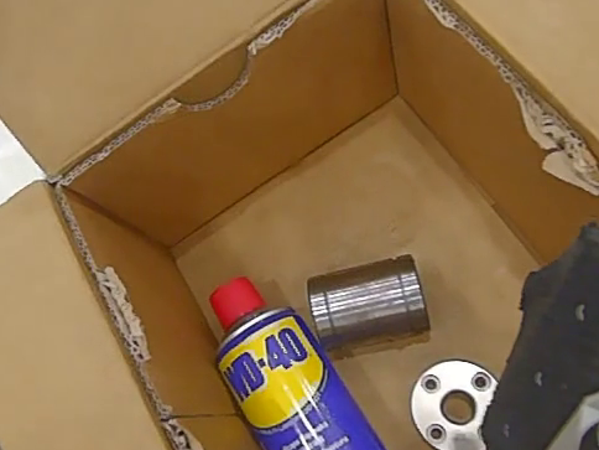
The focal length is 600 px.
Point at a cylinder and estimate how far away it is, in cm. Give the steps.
Position in the image: (368, 301)
Endpoints: (312, 316), (423, 292)
Size in pixels = sqrt((423 - 312)^2 + (316 - 292)^2) = 114 px
Physical size: about 7.2 cm
Depth = focal length * physical size / size in pixels = 600 * 7.2 / 114 = 37.9 cm
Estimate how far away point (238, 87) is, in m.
0.346
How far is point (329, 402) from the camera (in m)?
0.353
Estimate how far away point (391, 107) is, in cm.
45.2
